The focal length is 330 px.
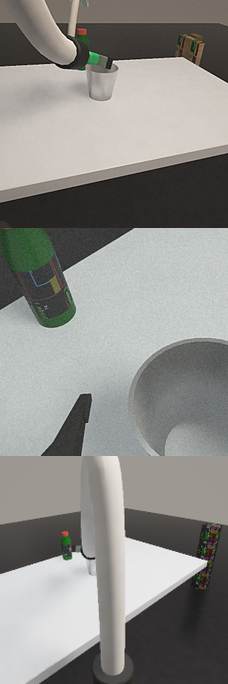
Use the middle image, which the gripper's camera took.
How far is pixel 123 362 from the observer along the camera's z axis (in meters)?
0.30

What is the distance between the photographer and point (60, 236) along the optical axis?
188.9cm

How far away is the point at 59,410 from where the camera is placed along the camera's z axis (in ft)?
0.94

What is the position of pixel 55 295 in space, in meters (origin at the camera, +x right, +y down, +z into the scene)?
(-0.057, -0.046, 0.318)

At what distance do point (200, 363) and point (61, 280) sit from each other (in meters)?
0.17

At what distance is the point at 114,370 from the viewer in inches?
11.83

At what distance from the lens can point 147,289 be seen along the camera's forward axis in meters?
0.36

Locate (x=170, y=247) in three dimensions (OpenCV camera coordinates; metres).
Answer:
(0.070, -0.117, 0.400)

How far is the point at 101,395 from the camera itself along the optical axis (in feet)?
0.94

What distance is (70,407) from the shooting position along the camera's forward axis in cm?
28.4

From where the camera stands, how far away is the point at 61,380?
304mm

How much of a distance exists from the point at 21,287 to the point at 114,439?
0.539 ft

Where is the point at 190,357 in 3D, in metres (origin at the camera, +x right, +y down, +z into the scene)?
(0.050, 0.010, 0.210)

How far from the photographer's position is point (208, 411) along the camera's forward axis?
0.25 metres
